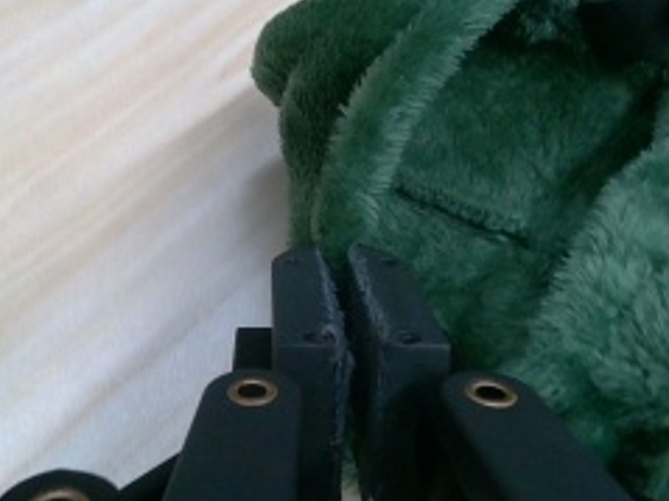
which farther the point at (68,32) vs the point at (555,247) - the point at (68,32)
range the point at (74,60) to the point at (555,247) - 16 cm
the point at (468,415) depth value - 7 cm
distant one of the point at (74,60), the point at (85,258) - the point at (74,60)
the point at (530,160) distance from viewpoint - 15 cm
